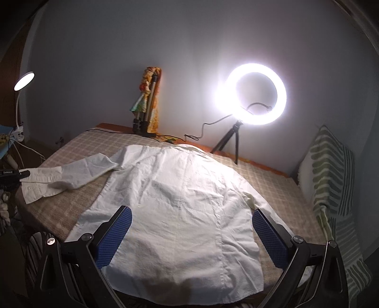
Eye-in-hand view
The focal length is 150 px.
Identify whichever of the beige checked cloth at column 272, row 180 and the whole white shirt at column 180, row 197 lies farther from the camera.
the beige checked cloth

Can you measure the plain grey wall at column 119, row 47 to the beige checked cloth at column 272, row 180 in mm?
around 1111 mm

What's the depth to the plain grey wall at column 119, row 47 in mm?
around 537 mm

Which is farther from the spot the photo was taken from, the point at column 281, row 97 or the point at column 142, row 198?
the point at column 281, row 97

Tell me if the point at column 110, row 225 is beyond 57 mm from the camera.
yes

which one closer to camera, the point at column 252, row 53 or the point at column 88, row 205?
the point at column 88, row 205

